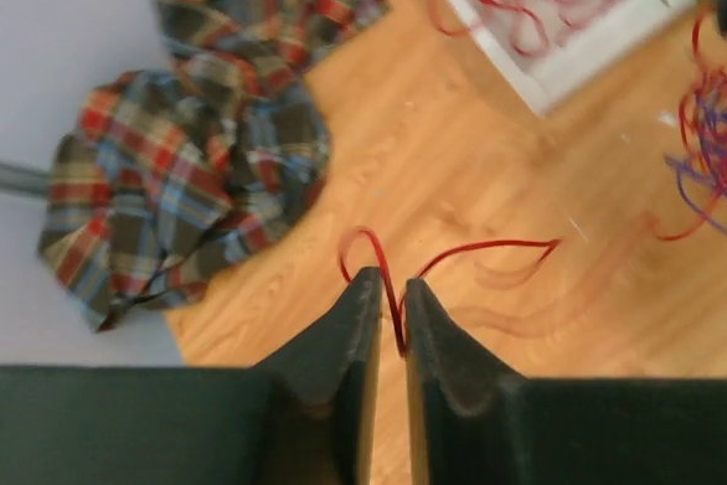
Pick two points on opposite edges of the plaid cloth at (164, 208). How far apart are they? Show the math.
Real size ≈ 40.0 cm
Edge pixels: (94, 327), (285, 7)
Size in pixels = √((285 − 94)² + (327 − 7)²) = 373 px
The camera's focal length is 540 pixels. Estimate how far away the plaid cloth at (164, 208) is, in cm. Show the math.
Distance from the camera = focal length × real size ÷ size in pixels = 540 × 40.0 ÷ 373 = 57.9 cm
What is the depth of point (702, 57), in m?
0.351
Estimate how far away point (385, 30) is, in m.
0.499
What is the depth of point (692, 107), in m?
0.350
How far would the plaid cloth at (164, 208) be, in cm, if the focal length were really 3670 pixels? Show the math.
Distance from the camera = focal length × real size ÷ size in pixels = 3670 × 40.0 ÷ 373 = 393.6 cm
